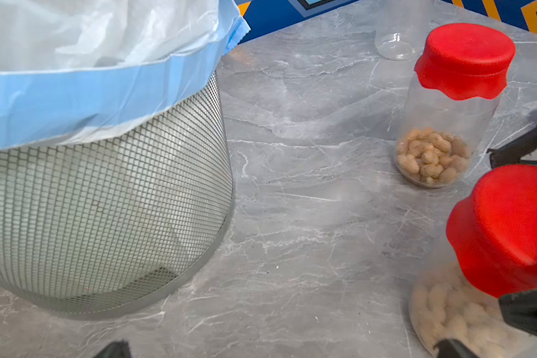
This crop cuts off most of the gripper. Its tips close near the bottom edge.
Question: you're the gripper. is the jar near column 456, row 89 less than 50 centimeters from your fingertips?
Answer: yes

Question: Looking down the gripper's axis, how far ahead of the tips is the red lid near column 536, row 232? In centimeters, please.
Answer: 5.9

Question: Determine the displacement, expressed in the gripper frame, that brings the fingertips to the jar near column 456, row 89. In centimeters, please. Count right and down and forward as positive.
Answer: (13.6, -3.1, 19.4)

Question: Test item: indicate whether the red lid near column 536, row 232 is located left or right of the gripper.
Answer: right

